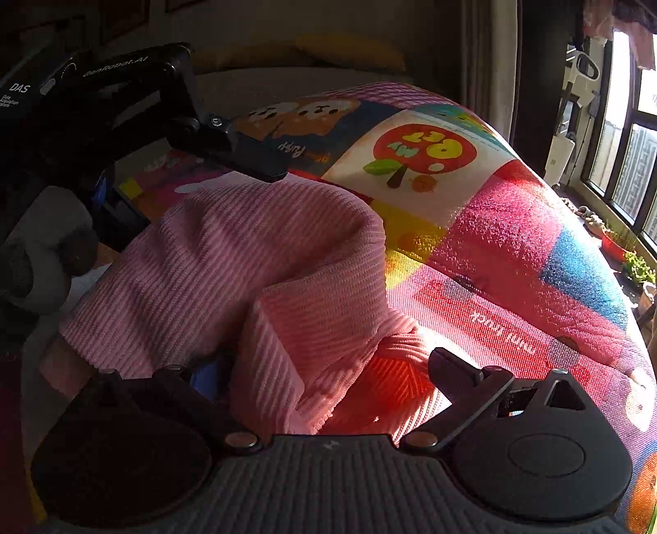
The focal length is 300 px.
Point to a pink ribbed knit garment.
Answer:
[267,263]

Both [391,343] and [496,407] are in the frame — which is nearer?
[496,407]

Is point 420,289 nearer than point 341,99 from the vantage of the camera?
Yes

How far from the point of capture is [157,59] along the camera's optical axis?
0.07m

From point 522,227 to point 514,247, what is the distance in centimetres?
2.6

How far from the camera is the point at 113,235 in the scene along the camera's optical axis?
0.16 meters

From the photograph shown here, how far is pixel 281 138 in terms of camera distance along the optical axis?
0.49 meters

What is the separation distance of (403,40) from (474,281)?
3.889 feet

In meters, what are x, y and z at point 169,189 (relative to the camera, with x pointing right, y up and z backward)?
(-0.245, 0.132, -0.406)

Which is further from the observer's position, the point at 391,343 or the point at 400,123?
the point at 400,123

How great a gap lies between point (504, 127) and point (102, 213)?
101.4 cm

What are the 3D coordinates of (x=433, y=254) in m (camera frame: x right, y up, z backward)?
(0.093, 0.021, -0.264)

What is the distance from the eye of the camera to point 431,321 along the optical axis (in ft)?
0.71

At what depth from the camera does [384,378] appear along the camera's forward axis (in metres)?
0.13

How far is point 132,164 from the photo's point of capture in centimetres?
85.5

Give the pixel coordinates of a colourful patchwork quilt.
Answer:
(513,247)

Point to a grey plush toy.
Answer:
(41,254)

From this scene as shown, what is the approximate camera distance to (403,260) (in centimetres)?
27.0

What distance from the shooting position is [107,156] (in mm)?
98

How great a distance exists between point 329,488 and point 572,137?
3809mm
